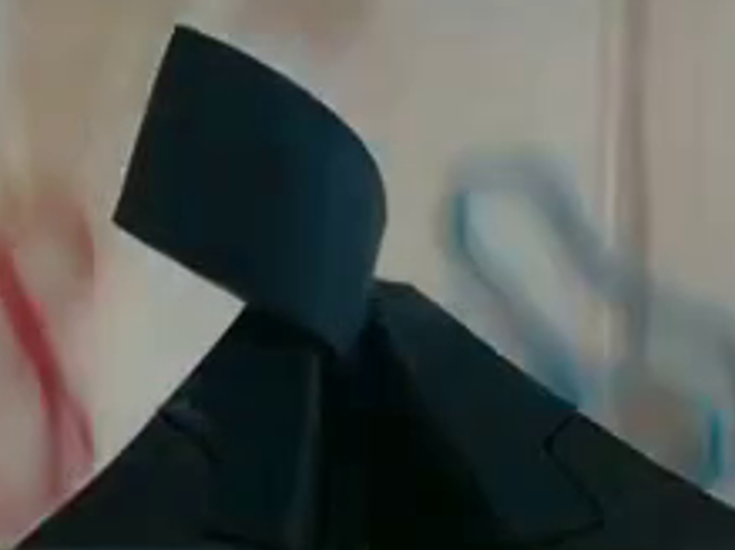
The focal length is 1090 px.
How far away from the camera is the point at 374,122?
0.235 metres

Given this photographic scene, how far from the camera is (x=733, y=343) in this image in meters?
0.225

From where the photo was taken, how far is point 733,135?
0.233m

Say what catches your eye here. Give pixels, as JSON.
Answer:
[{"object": "dark rubber band", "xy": [256, 182]}]

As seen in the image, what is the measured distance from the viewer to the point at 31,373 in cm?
22.5

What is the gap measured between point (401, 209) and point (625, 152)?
0.158ft

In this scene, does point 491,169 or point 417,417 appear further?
point 491,169

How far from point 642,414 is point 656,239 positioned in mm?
35

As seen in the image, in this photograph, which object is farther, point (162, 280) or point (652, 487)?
point (162, 280)

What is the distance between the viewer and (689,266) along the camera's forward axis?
0.747 feet

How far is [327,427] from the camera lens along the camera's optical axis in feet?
0.275

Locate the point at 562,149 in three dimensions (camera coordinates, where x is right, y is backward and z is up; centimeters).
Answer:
(4.0, -23.3, 2.7)

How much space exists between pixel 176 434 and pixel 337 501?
25 mm

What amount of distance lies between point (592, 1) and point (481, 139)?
0.040 metres

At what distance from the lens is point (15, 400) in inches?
8.84

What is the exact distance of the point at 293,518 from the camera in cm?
6.4

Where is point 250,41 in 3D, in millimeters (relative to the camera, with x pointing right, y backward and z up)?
(-26, -239, 52)

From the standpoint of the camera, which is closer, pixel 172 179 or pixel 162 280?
pixel 172 179
